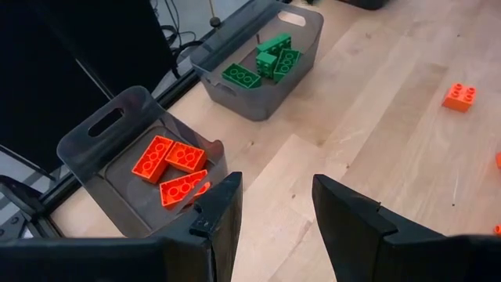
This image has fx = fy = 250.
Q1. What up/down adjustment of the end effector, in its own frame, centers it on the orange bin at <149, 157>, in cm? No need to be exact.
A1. Down by 8 centimetres.

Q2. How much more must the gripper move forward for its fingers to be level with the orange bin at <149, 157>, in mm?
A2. About 229 millimetres.

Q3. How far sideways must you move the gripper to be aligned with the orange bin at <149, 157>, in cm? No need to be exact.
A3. Left by 16 centimetres.

